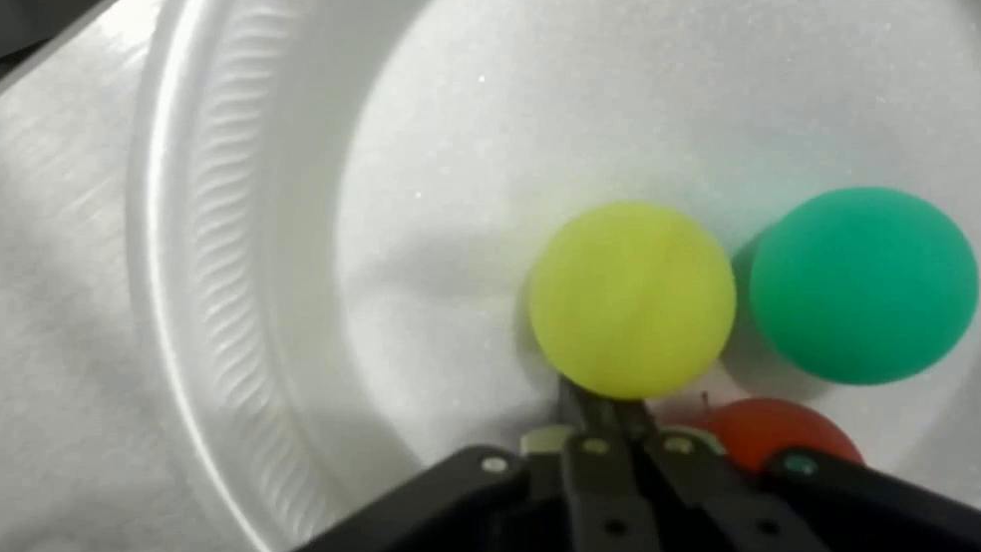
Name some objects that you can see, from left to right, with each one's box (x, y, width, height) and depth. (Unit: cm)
1. yellow ball: [527, 202, 210, 197]; 14.0 cm
2. green ball: [749, 188, 229, 196]; 13.6 cm

